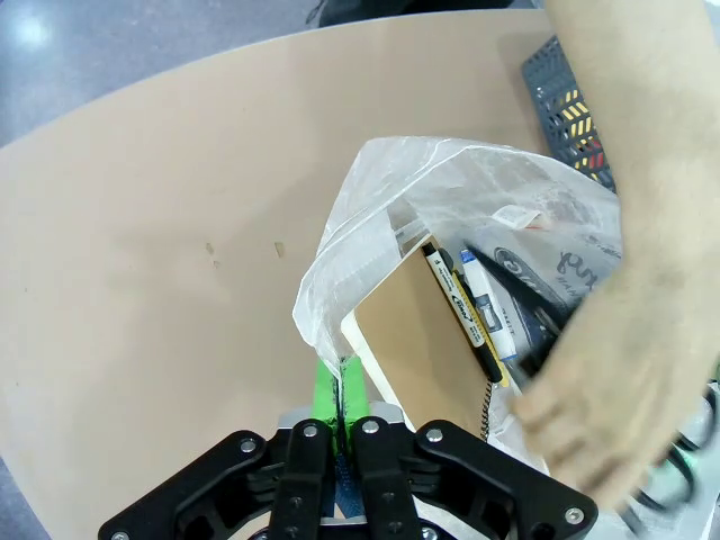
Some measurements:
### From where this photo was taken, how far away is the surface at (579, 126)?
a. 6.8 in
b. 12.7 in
b

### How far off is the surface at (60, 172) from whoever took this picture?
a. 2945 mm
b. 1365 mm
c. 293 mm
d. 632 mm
c

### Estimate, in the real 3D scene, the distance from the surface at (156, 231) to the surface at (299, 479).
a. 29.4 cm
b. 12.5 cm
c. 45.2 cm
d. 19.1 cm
a

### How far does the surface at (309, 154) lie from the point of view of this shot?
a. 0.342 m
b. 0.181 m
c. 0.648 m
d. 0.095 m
a

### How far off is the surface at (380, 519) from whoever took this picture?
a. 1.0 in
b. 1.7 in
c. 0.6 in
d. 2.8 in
d

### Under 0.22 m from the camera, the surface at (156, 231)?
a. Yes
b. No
b

